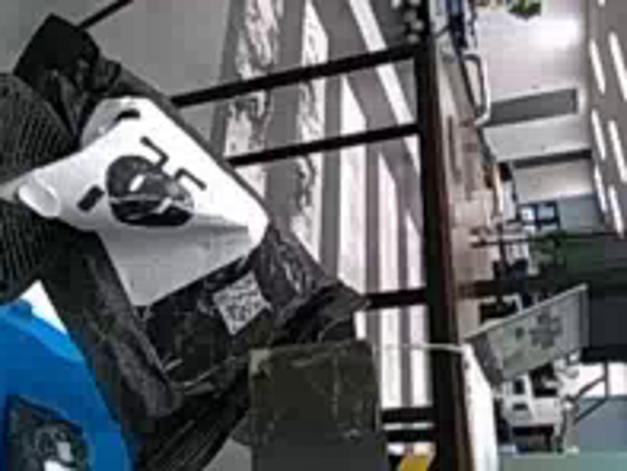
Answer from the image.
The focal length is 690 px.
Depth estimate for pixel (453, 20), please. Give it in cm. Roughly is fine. 762
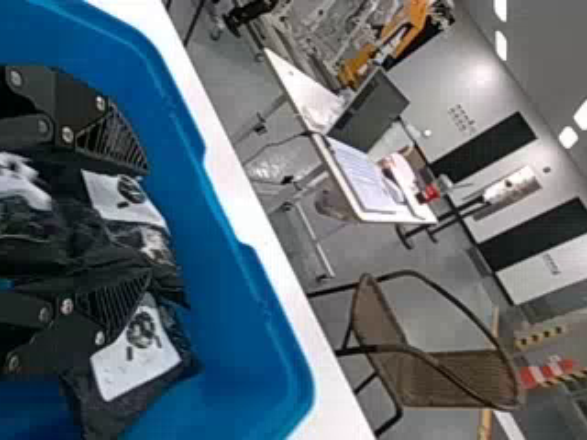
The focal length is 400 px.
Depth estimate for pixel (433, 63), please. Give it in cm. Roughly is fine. 859
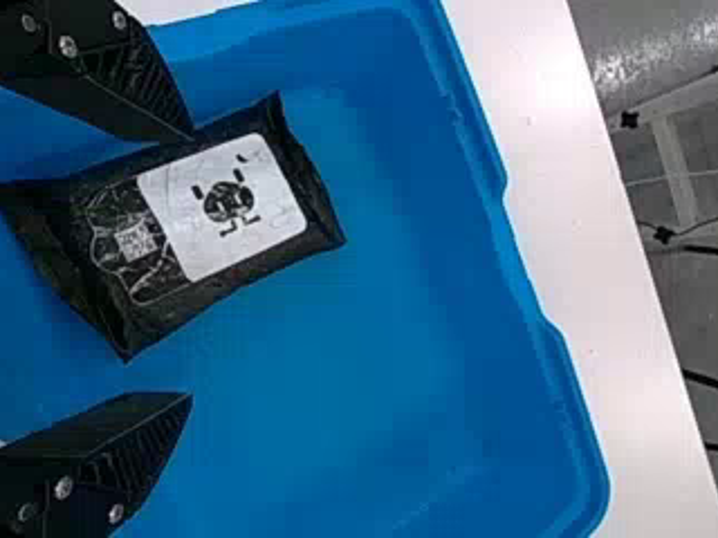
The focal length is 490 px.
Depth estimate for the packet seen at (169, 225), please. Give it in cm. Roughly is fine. 23
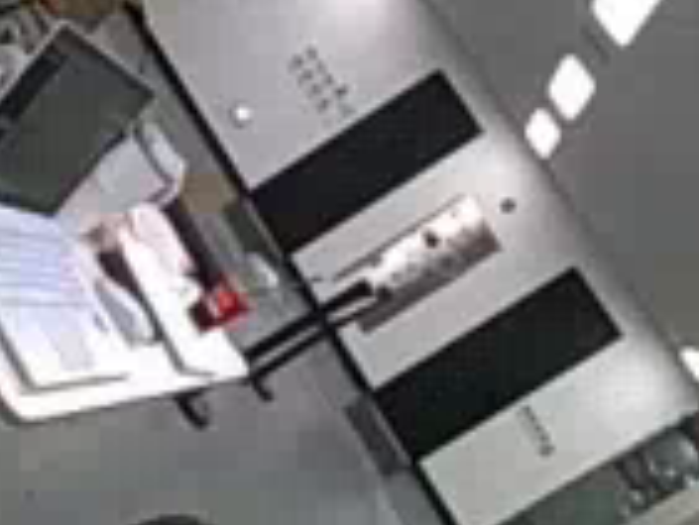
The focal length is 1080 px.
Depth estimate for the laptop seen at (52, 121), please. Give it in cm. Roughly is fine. 123
